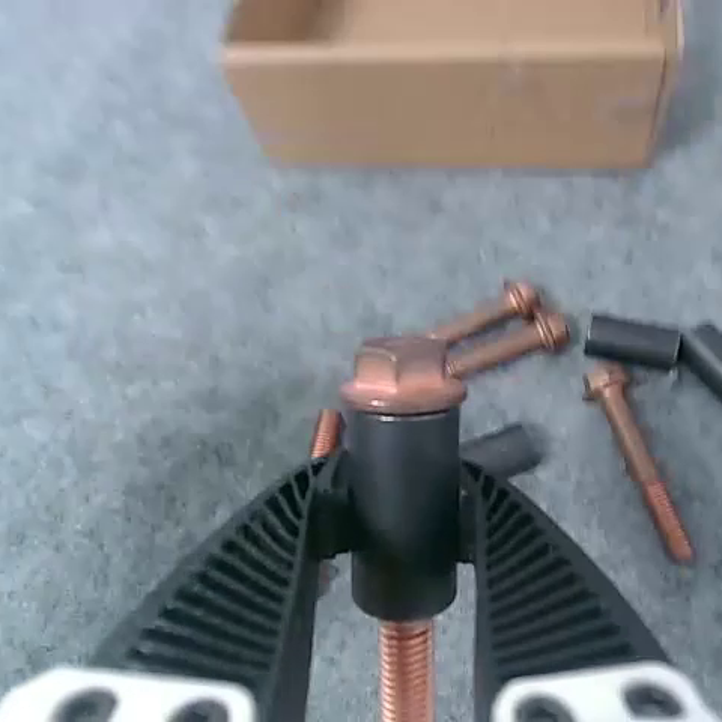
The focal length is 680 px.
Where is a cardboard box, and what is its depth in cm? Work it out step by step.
Location: (521, 83)
Opposite edges: (230, 84), (673, 84)
Size in the image = 673 - 230 = 443 px
Real size ≈ 18.7 cm
Depth = focal length · real size / size in the image = 680 · 18.7 / 443 = 28.7 cm
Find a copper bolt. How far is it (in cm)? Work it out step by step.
Location: (608, 382)
Opposite edges: (599, 365), (671, 557)
Size in the image = √((671 - 599)² + (557 - 365)²) = 205 px
Real size ≈ 7.2 cm
Depth = focal length · real size / size in the image = 680 · 7.2 / 205 = 23.9 cm
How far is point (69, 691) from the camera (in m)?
0.07
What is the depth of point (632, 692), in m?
0.08
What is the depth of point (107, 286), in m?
0.33
